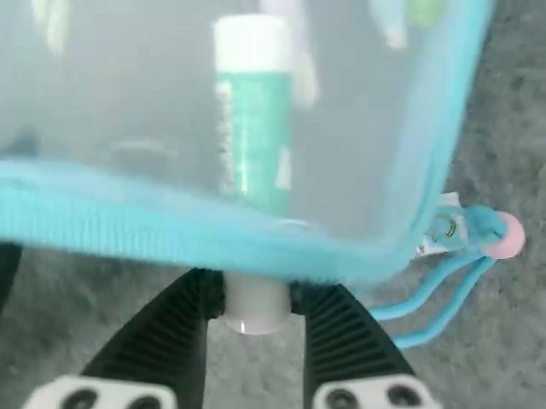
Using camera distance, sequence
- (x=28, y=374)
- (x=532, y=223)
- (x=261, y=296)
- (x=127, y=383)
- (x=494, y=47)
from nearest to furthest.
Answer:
(x=127, y=383) → (x=261, y=296) → (x=494, y=47) → (x=532, y=223) → (x=28, y=374)

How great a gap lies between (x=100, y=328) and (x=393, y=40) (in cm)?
20.7

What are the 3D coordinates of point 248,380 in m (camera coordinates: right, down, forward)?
(-0.019, 0.101, 0.221)

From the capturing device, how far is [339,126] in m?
0.177

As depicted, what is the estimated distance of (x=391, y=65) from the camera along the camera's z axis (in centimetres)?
17.0

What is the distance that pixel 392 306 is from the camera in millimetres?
207

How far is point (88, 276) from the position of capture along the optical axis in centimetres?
20.1

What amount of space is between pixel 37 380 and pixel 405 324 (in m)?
0.211

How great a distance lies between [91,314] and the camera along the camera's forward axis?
0.682ft

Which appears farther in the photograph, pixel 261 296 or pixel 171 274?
pixel 171 274

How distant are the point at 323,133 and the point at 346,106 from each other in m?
0.016

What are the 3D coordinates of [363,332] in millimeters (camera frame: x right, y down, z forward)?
(20, 31, 93)

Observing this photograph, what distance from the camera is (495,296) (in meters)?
0.207

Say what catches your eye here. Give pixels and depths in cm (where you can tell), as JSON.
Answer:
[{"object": "green-and-white marker", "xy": [253, 145]}, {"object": "pouch wall", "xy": [367, 102]}, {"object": "pink bead", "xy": [511, 236], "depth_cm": 18.2}]

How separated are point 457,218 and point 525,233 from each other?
3.9cm

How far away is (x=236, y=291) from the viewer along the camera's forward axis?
11.0 cm

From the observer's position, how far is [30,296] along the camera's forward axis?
8.05 inches

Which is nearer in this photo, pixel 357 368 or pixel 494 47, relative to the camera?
pixel 357 368
